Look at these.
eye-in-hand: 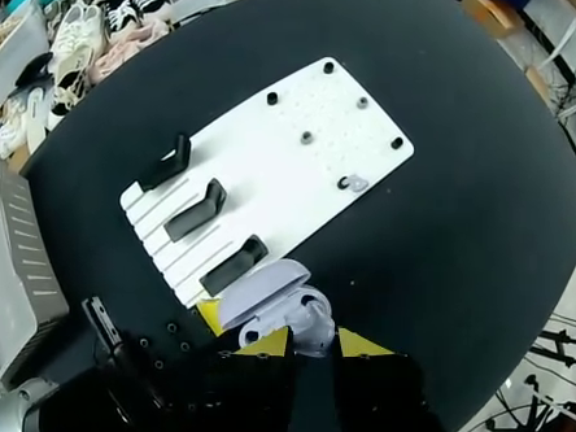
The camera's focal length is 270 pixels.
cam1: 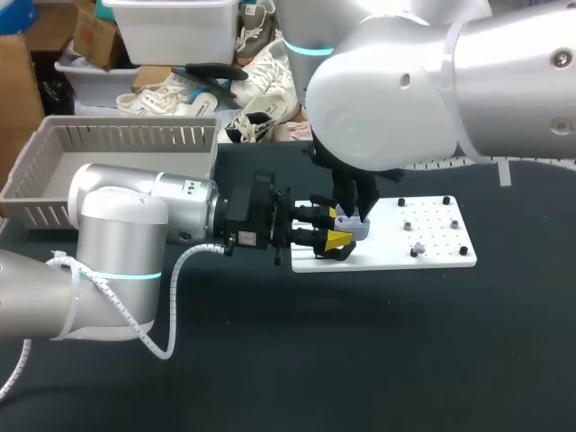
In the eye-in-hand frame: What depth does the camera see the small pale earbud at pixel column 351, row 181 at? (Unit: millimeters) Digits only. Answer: 245
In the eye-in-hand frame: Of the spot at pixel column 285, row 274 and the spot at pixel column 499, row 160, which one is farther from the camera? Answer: spot at pixel column 499, row 160
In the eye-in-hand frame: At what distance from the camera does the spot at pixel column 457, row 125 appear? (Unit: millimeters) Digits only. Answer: 300
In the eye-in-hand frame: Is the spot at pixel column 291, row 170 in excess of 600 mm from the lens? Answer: No
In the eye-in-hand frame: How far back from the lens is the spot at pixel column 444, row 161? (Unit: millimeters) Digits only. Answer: 290
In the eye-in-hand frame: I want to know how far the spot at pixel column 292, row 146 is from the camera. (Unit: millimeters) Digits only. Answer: 276
